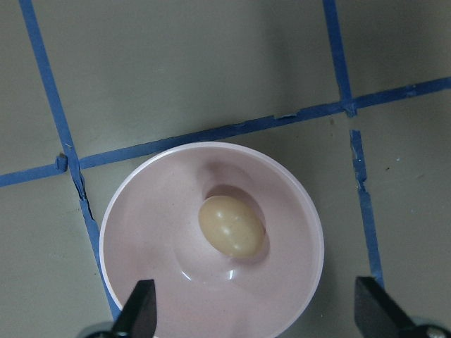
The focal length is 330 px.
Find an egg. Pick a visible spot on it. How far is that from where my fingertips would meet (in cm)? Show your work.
Where the fingertips would meet: at (252, 287), depth ≈ 16.0 cm
Egg: at (232, 228), depth ≈ 24.5 cm
Ahead = object depth - fingertip depth = 24.5 - 16.0 = 8.5 cm
Right of the fingertips ≈ -0.9 cm
Down from the fingertips ≈ -1.3 cm
Total distance = √(ahead² + right² + down²) = √(8.5² + (-0.9)² + (-1.3)²) = 8.6 cm
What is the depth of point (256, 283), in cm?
26.9
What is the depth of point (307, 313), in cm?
29.8
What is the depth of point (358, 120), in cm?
27.2
